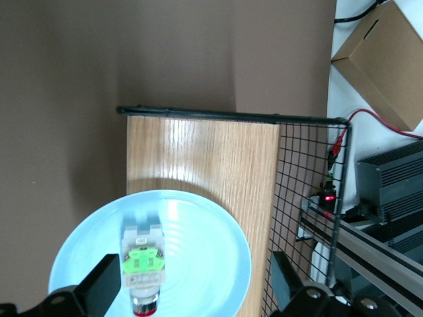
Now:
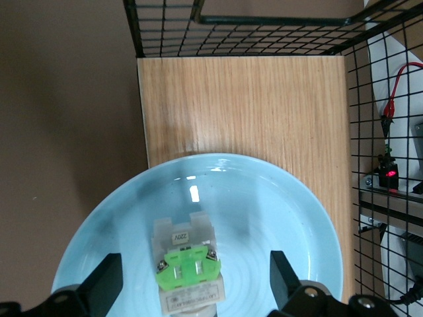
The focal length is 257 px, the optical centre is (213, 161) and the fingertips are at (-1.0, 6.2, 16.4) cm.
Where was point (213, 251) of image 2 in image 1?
[161, 252]
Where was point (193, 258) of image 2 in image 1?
[147, 255]
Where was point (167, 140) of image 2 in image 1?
[142, 173]
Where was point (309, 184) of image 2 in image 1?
[240, 212]
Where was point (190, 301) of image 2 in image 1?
[142, 282]
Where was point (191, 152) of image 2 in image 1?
[157, 183]
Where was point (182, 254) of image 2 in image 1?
[140, 252]
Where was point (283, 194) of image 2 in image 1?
[217, 219]
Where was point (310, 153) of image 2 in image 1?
[244, 191]
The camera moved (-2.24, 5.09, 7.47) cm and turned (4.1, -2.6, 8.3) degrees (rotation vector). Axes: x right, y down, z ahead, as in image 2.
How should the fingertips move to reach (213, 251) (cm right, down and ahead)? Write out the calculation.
In image 1: (161, 252)
Lens distortion: small
With the camera's turn undone = (161, 252) rotated by (-4.1, 2.6, -8.3) degrees = (187, 278)
Disparity in y = 278 - 251 = 27 px
Pixels from centre = 278 - 161 = 117 px
Depth = (focal length * move down - pixels from centre * move ahead) / disparity = (257 * 5.09 - 117 * 7.47) / 27 = (1308.13 - 873.99) / 27 = 434.14 / 27 = 16.1 cm
Right of the camera = (x - centre x) * depth / focal length = (213 - 213) * 16.1 / 257 = 0.0 cm
Down from the camera = (y - centre y) * depth / focal length = (251 - 161) * 16.1 / 257 = 5.6 cm
Offset = (right, down, depth) - fingertips = (0.0, 5.6, 16.1) - (-1.0, 6.2, 16.4) = (1.0, -0.6, -0.3) cm
Between the fingers? yes
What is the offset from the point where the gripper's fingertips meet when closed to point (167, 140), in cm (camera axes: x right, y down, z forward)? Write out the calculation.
In image 1: (142, 173)
Lens distortion: small
With the camera's turn undone = (142, 173) rotated by (-4.1, 2.6, -8.3) degrees = (158, 200)
Disparity in y = 200 - 140 = 60 px
Pixels from centre = 200 - 161 = 39 px
Depth = (focal length * move down - pixels from centre * move ahead) / disparity = (257 * 5.09 - 39 * 7.47) / 60 = (1308.13 - 291.33) / 60 = 1016.8 / 60 = 16.9 cm
Right of the camera = (x - centre x) * depth / focal length = (167 - 213) * 16.9 / 257 = -3.0 cm
Down from the camera = (y - centre y) * depth / focal length = (140 - 161) * 16.9 / 257 = -1.4 cm
Offset = (right, down, depth) - fingertips = (-3.0, -1.4, 16.9) - (-1.0, 6.2, 16.4) = (-2.0, -7.6, 0.5) cm
Between the fingers? no
